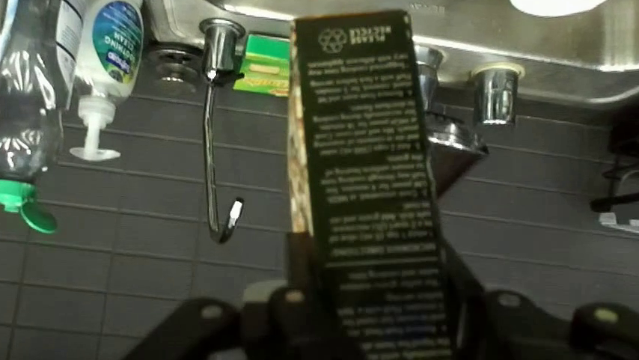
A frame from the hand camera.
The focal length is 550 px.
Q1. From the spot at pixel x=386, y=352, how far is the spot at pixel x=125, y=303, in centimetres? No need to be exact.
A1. 54

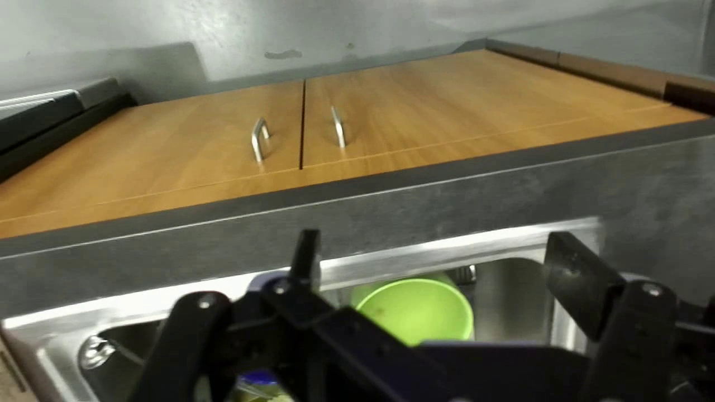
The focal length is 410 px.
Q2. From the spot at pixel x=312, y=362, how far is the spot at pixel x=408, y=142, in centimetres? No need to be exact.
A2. 42

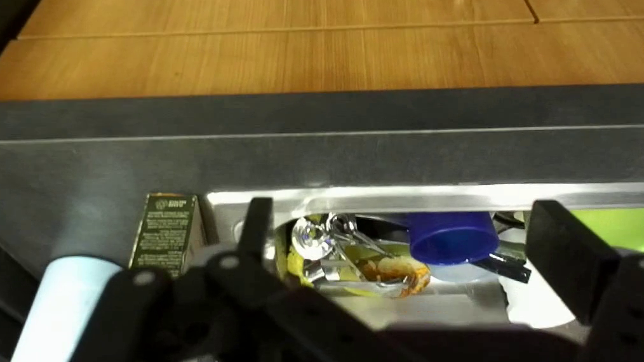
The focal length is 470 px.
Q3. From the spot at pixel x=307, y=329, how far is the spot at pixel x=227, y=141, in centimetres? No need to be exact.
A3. 21

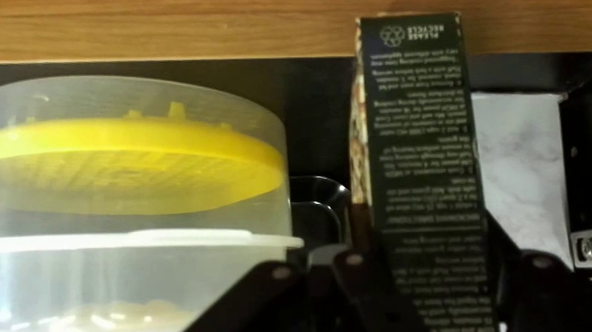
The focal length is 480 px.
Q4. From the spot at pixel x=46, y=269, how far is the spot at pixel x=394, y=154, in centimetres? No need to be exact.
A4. 14

